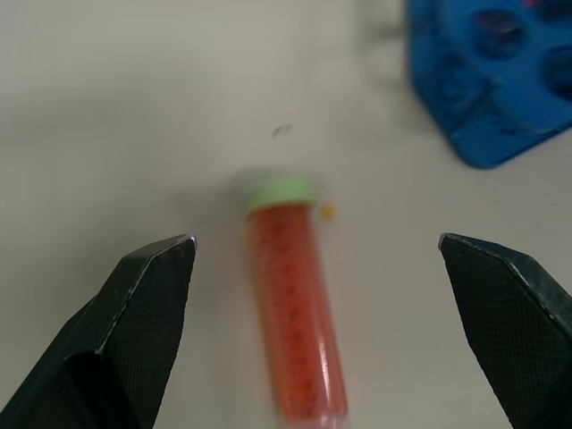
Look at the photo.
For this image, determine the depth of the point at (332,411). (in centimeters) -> About 14.0 cm.
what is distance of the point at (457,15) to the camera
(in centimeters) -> 16.2 cm.
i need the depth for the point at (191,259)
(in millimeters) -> Somewhere near 97 mm.
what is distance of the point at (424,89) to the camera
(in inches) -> That's 7.4 in.
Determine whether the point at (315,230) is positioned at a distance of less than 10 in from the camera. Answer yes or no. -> yes
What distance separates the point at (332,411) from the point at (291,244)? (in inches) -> I get 2.7 in.
